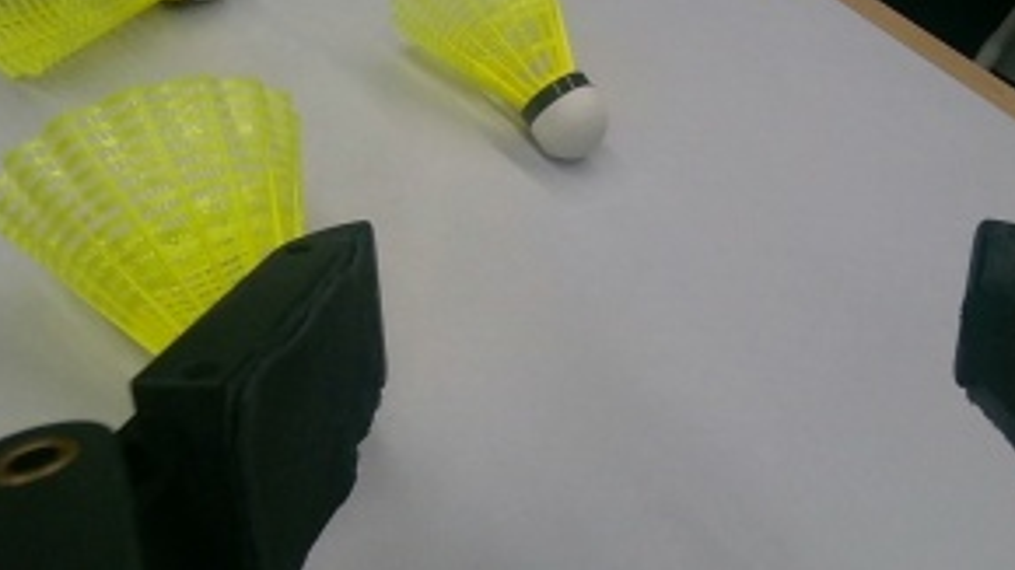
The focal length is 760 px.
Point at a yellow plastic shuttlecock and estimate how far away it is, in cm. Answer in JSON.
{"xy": [145, 197], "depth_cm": 14.5}
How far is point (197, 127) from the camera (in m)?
0.15
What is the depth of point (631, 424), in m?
0.20
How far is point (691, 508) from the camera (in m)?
0.19
